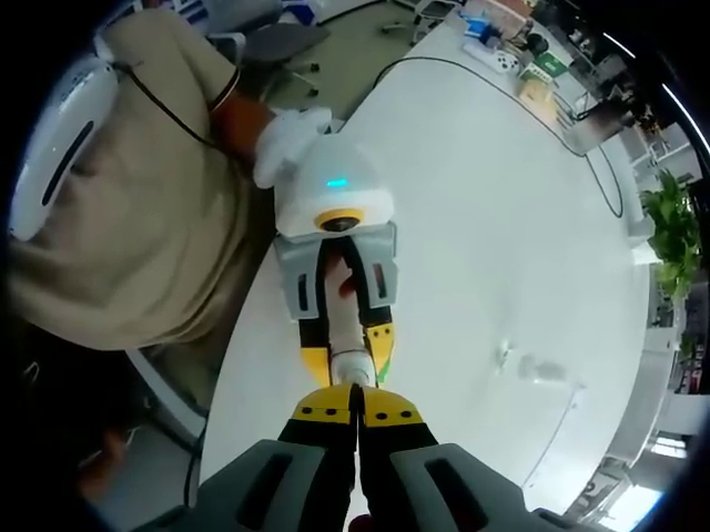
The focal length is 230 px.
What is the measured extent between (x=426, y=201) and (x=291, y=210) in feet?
0.632

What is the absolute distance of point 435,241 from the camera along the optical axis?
0.259 meters

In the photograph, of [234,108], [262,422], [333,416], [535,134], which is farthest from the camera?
[535,134]

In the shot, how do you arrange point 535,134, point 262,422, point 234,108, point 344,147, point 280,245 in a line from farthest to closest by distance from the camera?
point 535,134 → point 234,108 → point 262,422 → point 280,245 → point 344,147

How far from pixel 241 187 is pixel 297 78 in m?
1.386

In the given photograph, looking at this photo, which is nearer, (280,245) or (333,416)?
(333,416)

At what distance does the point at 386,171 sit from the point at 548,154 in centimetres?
38.2

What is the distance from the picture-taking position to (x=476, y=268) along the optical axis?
264mm

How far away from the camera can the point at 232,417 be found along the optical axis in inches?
7.90

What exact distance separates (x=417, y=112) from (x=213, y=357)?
0.448 m

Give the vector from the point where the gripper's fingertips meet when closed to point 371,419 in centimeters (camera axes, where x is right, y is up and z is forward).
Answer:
(-0.9, 0.1, -5.2)

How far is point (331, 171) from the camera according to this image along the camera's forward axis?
108 mm

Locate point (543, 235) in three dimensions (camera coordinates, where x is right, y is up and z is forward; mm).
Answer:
(284, 60, 292)

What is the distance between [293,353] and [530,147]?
1.683 feet

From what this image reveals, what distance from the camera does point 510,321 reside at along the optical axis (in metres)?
0.264

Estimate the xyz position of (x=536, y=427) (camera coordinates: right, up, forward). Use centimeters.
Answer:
(29.4, -26.3, 25.4)

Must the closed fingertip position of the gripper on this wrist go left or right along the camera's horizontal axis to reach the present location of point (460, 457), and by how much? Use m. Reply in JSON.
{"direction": "right", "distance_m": 0.017}

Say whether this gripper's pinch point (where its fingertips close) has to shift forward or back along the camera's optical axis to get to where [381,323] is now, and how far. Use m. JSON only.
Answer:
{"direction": "forward", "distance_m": 0.045}

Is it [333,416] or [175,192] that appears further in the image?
[175,192]

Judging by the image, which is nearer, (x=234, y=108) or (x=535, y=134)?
(x=234, y=108)

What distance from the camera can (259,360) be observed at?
0.709 ft

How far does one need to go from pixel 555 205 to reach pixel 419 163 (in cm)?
27.7

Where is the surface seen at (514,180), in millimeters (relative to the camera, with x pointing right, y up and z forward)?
(235, 147, 294)

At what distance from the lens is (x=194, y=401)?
9.50 inches

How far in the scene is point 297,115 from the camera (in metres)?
0.111

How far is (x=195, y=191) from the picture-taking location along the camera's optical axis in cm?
20.2

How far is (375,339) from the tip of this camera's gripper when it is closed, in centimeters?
4.3
